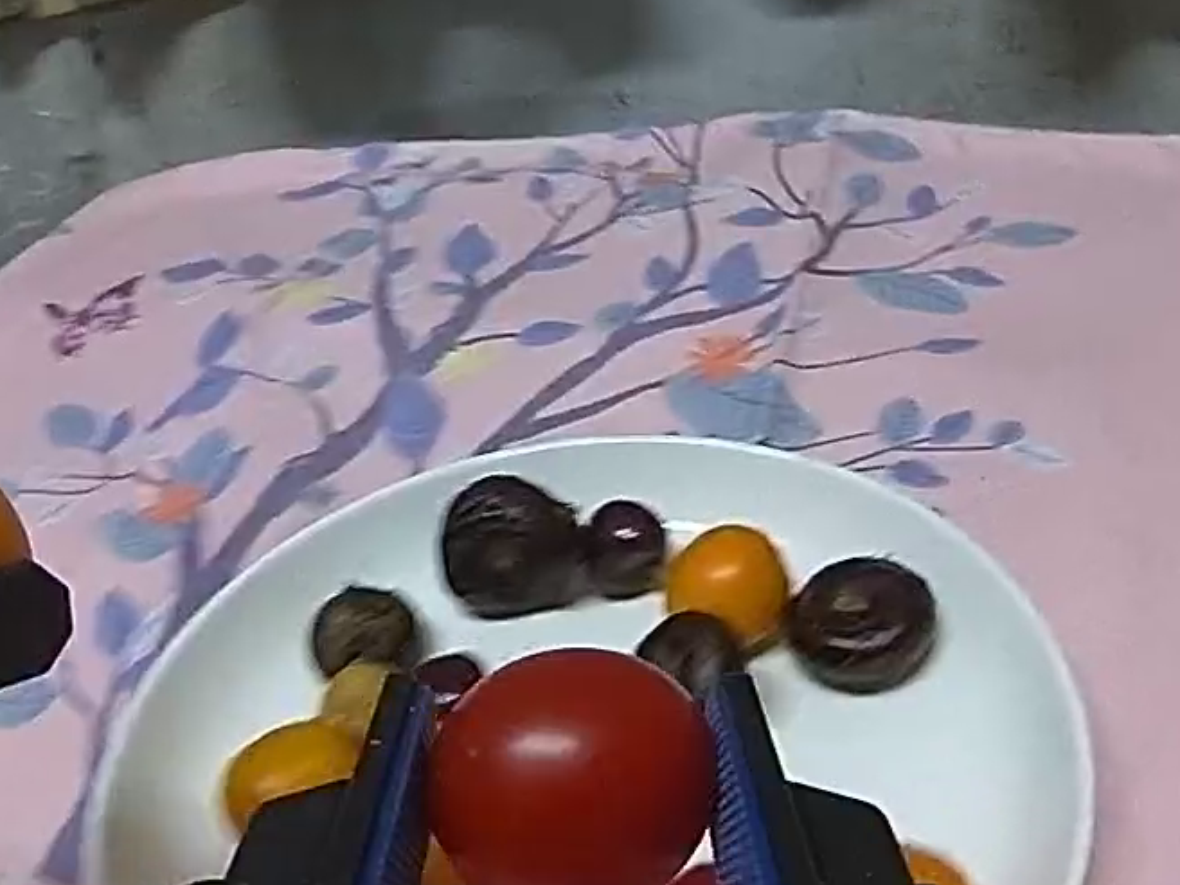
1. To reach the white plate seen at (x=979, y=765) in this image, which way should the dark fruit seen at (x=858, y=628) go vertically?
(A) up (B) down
B
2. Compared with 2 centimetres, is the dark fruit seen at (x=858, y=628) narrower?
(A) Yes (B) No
B
